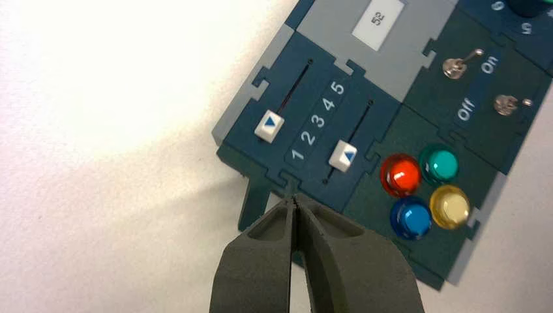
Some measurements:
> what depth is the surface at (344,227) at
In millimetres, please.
96
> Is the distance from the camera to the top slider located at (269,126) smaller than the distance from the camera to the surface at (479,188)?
Yes.
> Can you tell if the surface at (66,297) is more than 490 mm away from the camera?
No.
